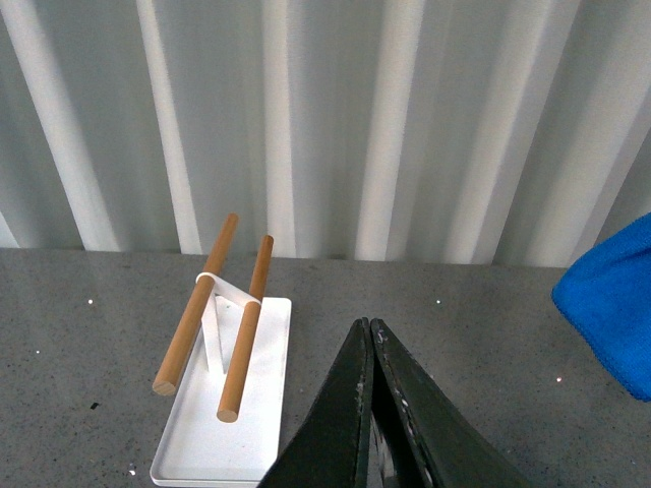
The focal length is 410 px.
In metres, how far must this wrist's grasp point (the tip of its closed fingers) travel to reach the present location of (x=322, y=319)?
0.437

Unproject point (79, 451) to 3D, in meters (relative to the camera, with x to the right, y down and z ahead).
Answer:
(-0.222, 0.183, 0.365)

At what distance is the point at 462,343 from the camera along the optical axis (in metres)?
0.508

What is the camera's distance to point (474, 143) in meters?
0.579

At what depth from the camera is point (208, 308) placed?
1.268 feet

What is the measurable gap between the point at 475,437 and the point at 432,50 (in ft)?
1.724

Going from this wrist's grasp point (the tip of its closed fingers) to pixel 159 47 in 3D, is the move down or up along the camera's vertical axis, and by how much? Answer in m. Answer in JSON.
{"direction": "up", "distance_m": 0.255}

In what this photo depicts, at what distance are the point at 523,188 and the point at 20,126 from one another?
0.752 metres

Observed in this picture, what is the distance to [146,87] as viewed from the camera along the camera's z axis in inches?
20.92

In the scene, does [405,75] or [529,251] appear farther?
[529,251]

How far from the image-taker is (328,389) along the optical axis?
0.237ft

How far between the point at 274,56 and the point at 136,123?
0.231 m

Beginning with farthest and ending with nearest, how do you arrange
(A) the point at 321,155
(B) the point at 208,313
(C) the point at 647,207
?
(C) the point at 647,207, (A) the point at 321,155, (B) the point at 208,313

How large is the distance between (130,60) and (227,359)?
0.405 metres

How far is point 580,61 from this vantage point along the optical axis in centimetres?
51.9

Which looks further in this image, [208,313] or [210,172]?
[210,172]

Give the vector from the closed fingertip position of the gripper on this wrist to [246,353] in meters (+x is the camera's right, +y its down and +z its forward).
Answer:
(-0.072, 0.062, 0.225)

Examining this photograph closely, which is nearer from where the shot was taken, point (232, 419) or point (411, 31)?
point (232, 419)

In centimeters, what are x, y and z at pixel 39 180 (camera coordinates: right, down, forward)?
(-44.4, -10.8, 62.5)

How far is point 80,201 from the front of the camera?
1.951 feet

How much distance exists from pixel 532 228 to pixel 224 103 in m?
0.526

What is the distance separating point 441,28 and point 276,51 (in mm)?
202

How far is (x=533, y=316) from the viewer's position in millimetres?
560

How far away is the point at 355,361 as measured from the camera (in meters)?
0.080

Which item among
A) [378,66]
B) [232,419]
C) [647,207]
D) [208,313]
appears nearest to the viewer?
[232,419]

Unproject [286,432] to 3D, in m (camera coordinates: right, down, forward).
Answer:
(-0.037, 0.176, 0.390)

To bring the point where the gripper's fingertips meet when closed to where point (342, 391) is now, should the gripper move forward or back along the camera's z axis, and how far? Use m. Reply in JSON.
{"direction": "back", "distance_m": 0.030}
